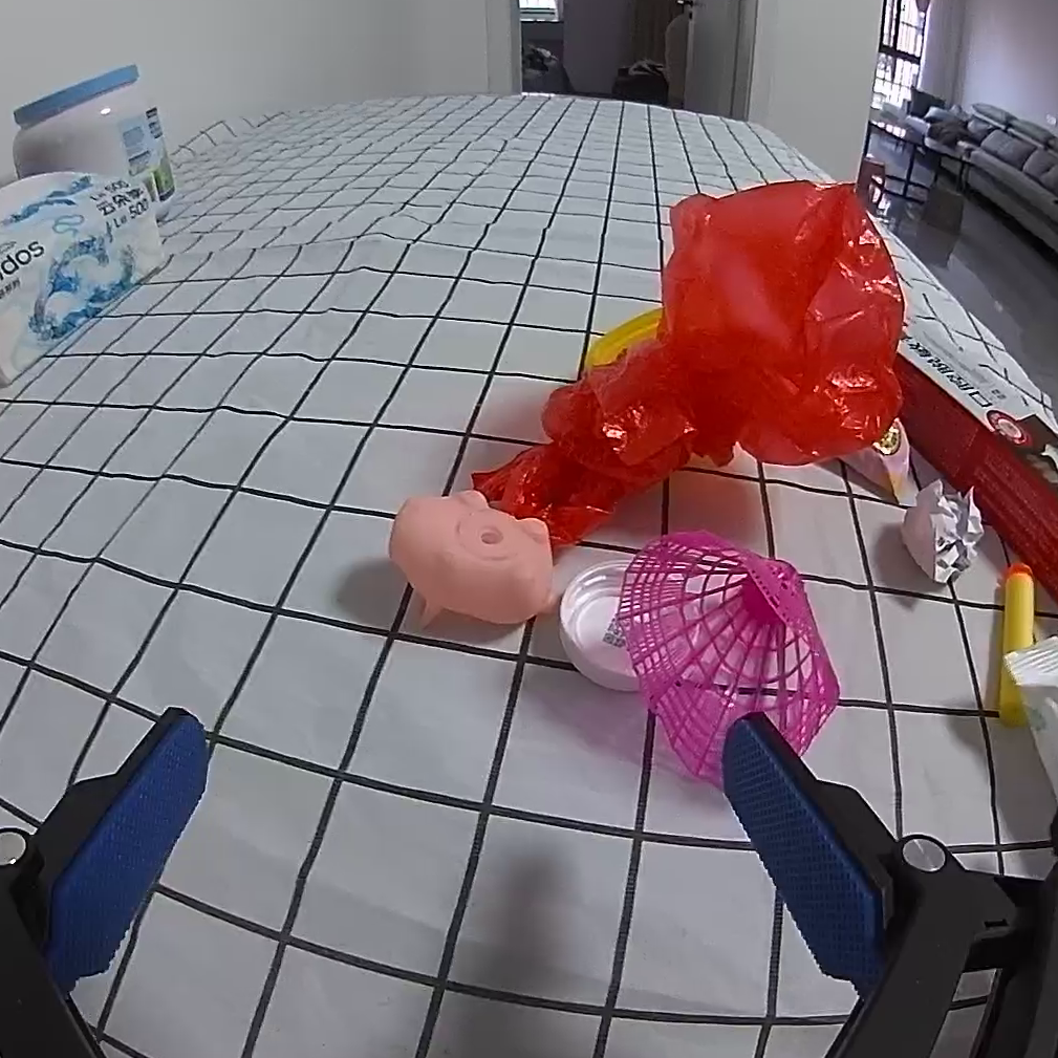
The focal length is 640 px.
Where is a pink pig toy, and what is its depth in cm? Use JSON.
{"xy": [477, 558], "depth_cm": 17.5}
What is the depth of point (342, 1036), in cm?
11.2
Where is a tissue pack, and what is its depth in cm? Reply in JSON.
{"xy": [47, 270], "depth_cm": 31.2}
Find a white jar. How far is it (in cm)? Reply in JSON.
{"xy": [94, 138], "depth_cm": 38.9}
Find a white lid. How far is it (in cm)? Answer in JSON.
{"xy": [598, 621], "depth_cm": 18.6}
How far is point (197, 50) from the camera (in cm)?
66.8
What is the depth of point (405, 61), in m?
1.541
